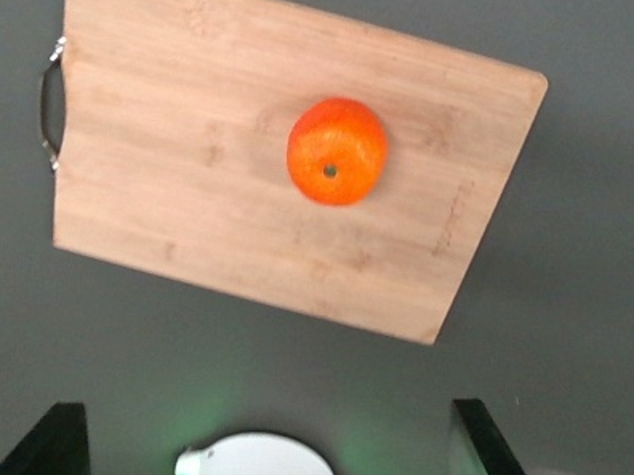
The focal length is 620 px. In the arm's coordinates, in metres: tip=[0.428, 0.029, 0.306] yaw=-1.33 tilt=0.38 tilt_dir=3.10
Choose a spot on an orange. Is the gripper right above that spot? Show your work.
Orange: at (338, 152)
Spot straight below the gripper: (337, 130)
Offset right in the image ≈ 0.001 m
Offset up in the image ≈ -0.014 m
Image right, in the arm's axes = (cos(yaw), sin(yaw)) = (cos(-1.33), sin(-1.33)) = (0.238, -0.971)
Image up, in the arm's axes = (-sin(yaw), cos(yaw)) = (0.971, 0.238)
Move = offset right × image right + offset up × image up = 0.001 × (0.238, -0.971) + (-0.014) × (0.971, 0.238) = (-0.013, -0.004) m
Goal = tip + move = (0.428, 0.029) + (-0.013, -0.004) = (0.415, 0.025) m
Distance to move = √((-0.013)² + (-0.004)²) = 0.014 m
Lined up (within 0.02 m)? 0.014 < 0.02, so yes
